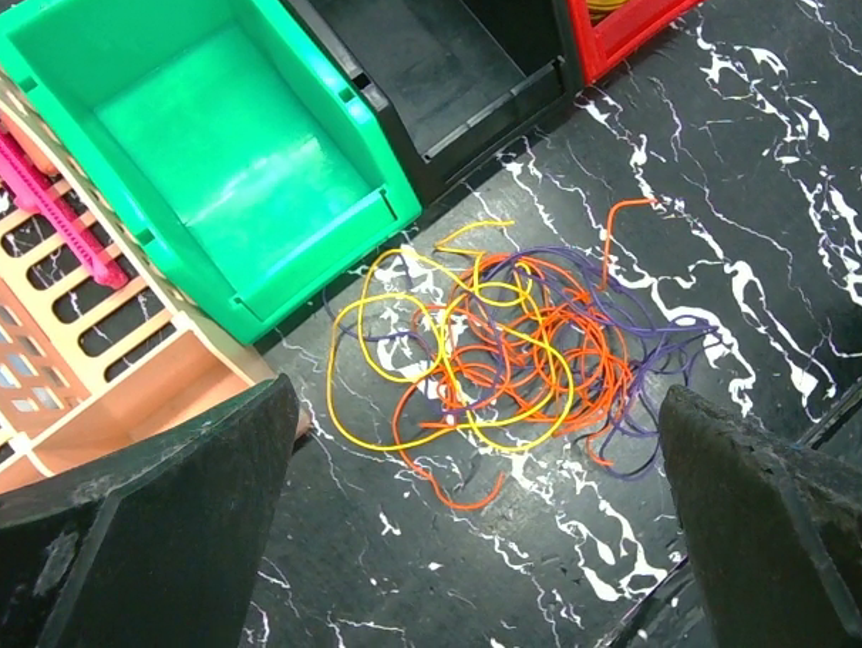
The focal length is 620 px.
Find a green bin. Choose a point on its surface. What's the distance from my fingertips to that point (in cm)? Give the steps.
Where the fingertips would meet: at (472, 385), depth ≈ 14.9 cm
Green bin: at (215, 124), depth ≈ 36.0 cm
Forward = object depth − fingertip depth = 36.0 − 14.9 = 21.1 cm
Right of the fingertips ≈ -15.5 cm
Down from the fingertips ≈ -12.8 cm
Distance = √(forward² + right² + down²) = √(21.1² + (-15.5)² + (-12.8)²) = 29.1 cm
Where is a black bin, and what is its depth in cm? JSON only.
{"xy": [445, 36], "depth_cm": 38.3}
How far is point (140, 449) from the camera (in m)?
0.10
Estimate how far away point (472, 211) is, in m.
0.37
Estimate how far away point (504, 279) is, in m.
0.37
